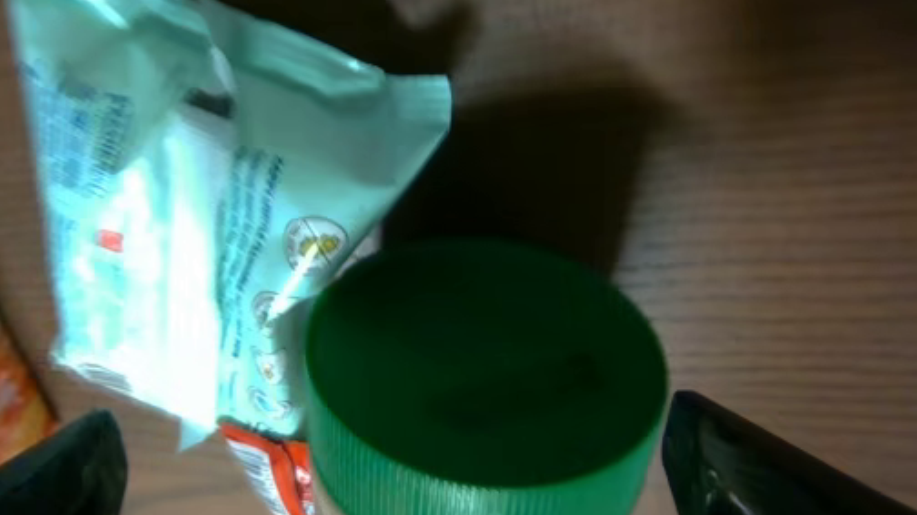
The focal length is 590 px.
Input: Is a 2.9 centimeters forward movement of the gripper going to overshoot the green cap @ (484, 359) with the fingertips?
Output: Yep
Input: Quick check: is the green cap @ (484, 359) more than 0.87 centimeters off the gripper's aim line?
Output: Yep
